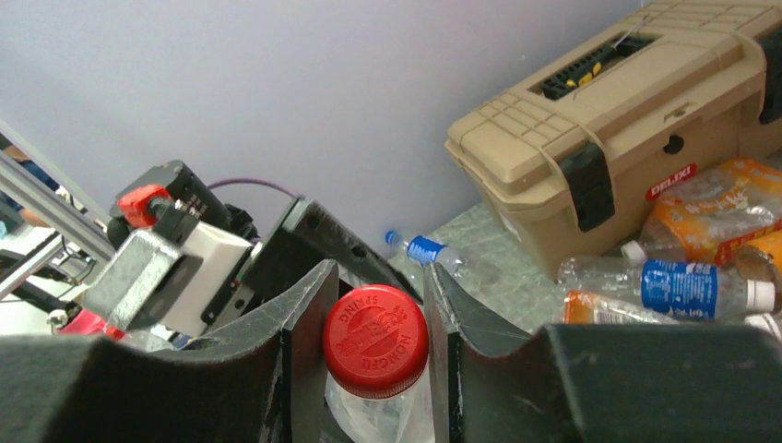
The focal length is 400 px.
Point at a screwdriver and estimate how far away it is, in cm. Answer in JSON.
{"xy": [582, 76], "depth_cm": 54.6}
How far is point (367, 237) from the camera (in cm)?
81.1
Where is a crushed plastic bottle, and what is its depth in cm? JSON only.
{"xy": [715, 211], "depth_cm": 47.5}
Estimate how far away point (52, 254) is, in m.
0.759
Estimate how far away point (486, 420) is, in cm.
6.0
